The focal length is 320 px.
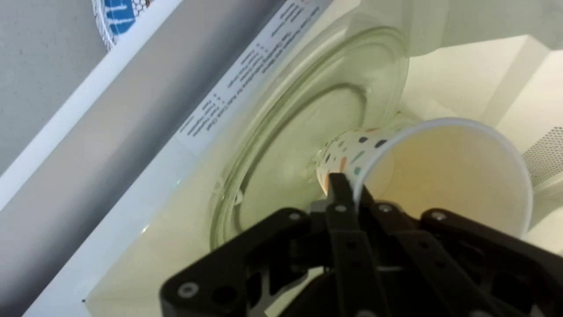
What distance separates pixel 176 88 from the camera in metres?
0.21

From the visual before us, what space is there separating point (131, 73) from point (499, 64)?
28.5cm

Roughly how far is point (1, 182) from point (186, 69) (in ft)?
0.40

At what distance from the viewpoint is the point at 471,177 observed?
183 mm

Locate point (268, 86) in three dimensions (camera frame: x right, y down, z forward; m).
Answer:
(-0.010, -0.047, 0.206)

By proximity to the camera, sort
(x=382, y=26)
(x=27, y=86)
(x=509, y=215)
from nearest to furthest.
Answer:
(x=509, y=215) < (x=382, y=26) < (x=27, y=86)

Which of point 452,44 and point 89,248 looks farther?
point 452,44

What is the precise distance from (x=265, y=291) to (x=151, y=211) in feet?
0.39

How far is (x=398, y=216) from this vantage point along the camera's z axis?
12.2 centimetres

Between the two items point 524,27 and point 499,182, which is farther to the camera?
point 524,27

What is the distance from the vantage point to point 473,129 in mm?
156

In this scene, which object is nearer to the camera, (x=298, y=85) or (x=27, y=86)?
(x=298, y=85)

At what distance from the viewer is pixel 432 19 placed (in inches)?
11.07

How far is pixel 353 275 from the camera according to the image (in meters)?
0.08

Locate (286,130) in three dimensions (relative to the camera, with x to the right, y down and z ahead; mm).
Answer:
(2, -22, 250)

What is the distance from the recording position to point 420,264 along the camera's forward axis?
0.09 meters

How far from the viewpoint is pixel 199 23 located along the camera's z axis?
197mm

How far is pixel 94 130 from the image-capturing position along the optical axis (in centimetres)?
18.8

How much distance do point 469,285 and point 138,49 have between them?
0.19 metres

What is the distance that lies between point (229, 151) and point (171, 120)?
0.05 metres

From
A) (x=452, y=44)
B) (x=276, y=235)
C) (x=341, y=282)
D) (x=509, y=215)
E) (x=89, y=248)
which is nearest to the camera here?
(x=341, y=282)

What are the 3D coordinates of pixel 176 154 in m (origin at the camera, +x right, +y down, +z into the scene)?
(-0.069, -0.003, 0.207)

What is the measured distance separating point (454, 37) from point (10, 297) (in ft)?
1.29
